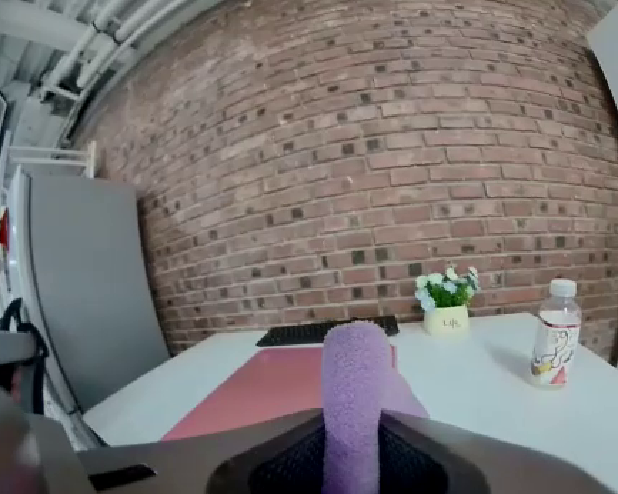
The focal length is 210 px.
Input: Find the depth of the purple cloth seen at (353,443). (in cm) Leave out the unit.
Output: 6.5
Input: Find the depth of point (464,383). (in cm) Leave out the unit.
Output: 25.8
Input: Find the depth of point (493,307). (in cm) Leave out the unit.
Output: 52.5
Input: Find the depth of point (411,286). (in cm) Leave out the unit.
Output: 62.3
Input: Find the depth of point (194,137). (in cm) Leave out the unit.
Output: 90.2
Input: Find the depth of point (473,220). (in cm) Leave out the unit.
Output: 55.9
